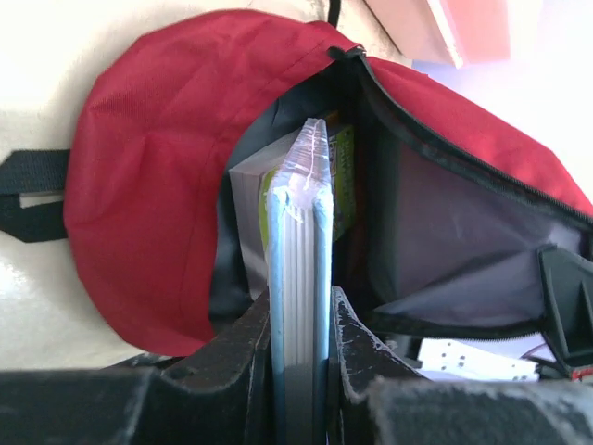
Prompt: Which one is less deep in the scene, the surface at column 412, row 317 or the surface at column 330, row 362?
Response: the surface at column 330, row 362

Prompt: Which one is less deep in the scene, the surface at column 282, row 132 or the surface at column 68, row 24?
Response: the surface at column 68, row 24

Prompt: Which one is less deep in the scene, the surface at column 344, row 263 or the surface at column 405, row 223?
Response: the surface at column 405, row 223

Prompt: Where along the depth axis is the surface at column 204, row 181, counting from the camera? Round it.
Response: 28 cm

